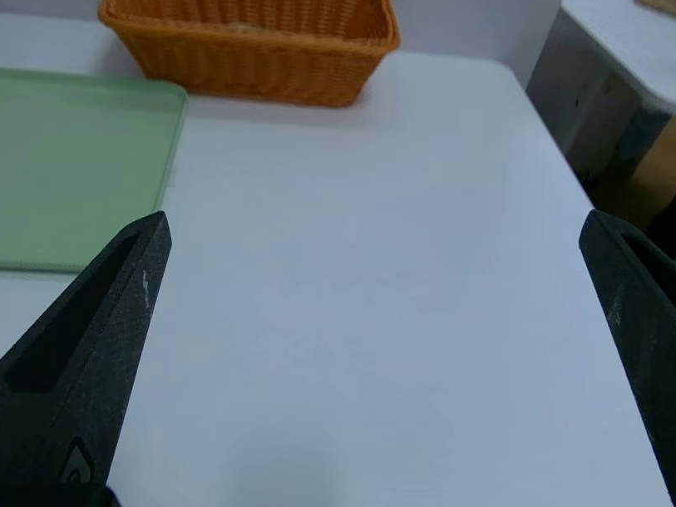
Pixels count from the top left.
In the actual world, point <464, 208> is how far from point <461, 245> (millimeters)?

51 millimeters

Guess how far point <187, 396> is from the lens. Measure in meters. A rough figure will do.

0.33 meters

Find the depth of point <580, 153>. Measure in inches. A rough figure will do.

66 inches

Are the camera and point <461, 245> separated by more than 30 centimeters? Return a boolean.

true

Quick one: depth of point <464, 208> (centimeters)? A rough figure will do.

50 centimeters

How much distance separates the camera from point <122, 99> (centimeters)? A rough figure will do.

54 centimeters

